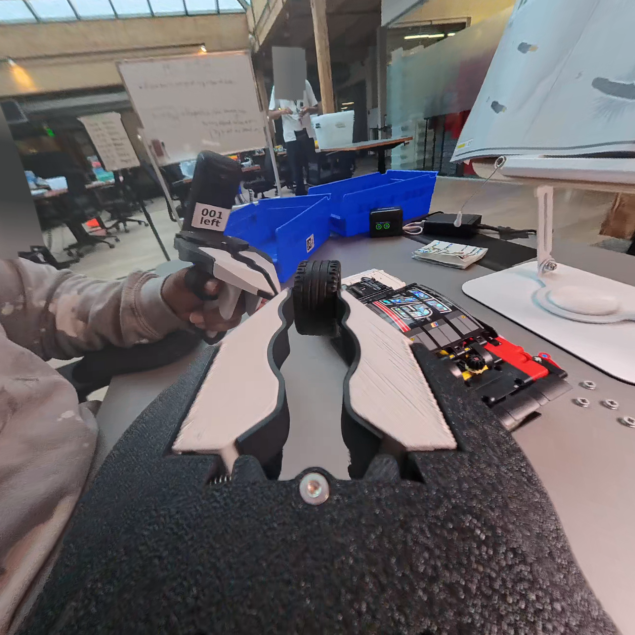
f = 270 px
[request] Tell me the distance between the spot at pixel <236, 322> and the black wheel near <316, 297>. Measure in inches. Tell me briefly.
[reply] That's roughly 7.5 inches.
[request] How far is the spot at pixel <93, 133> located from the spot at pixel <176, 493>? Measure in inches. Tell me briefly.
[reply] approx 104.6 inches
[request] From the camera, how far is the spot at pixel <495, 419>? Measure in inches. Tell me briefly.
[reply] 2.7 inches, roughly.
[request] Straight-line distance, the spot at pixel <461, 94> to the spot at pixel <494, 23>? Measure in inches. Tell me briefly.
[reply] That's roughly 29.5 inches.
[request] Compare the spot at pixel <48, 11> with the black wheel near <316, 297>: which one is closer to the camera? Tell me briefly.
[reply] The black wheel near <316, 297> is nearer.
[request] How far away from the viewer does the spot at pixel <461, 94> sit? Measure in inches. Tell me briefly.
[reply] Roughly 157.5 inches.
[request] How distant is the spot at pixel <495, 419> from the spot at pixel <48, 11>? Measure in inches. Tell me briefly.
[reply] Approximately 315.0 inches.
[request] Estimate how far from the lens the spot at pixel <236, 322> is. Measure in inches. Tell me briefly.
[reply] The camera is 11.8 inches from the spot at pixel <236, 322>.
